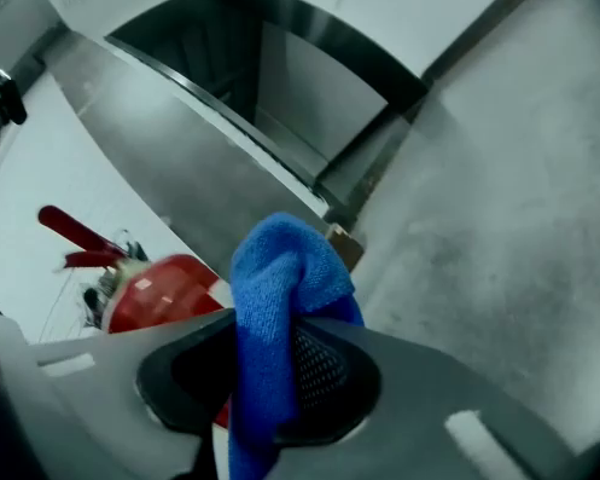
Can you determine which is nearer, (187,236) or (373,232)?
(187,236)

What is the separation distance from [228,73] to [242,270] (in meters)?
3.953

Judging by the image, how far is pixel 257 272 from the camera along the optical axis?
0.095 metres

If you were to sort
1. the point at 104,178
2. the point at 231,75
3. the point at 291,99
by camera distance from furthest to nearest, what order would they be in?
the point at 291,99 → the point at 231,75 → the point at 104,178

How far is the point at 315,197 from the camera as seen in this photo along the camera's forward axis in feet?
2.945

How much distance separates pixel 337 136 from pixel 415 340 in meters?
3.845

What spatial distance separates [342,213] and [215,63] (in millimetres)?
3244

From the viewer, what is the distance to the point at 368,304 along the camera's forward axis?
49.0 cm

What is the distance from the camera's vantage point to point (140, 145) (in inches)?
18.57

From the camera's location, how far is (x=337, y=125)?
3.116 meters

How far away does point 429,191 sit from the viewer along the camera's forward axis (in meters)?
0.564

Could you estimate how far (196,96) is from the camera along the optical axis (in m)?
0.727

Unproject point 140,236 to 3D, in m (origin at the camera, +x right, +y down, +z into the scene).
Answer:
(-0.733, -0.001, 0.656)

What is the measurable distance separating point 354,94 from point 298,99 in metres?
1.235

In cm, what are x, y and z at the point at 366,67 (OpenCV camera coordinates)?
(75.7, -170.4, 138.0)

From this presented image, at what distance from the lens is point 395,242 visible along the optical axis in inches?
22.29

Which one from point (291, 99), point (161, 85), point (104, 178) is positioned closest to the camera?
point (161, 85)

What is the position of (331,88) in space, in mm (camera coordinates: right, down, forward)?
(616, -2459, 2479)

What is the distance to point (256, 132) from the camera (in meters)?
0.807

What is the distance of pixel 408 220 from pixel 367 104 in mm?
2799

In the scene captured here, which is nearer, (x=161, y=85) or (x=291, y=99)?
(x=161, y=85)

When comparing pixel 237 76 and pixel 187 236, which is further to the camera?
pixel 237 76

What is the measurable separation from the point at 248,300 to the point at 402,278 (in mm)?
465
